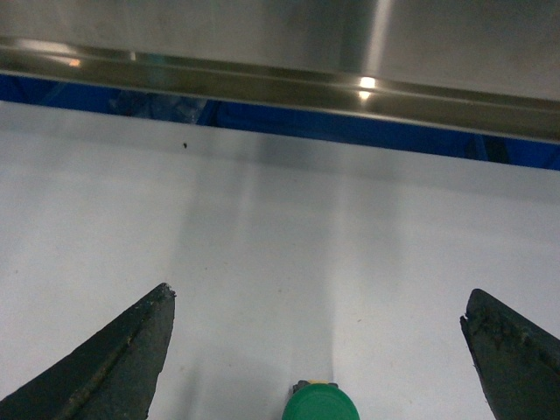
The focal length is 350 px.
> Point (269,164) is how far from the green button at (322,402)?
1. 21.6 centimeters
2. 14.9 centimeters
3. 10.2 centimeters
1
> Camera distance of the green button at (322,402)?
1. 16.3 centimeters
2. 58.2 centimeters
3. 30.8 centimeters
1
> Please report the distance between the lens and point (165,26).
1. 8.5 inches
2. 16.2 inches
1
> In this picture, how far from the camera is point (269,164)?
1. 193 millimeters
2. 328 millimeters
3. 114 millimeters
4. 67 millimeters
2
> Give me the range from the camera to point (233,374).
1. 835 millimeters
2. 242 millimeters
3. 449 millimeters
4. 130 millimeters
2
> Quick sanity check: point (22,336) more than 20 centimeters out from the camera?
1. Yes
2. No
1
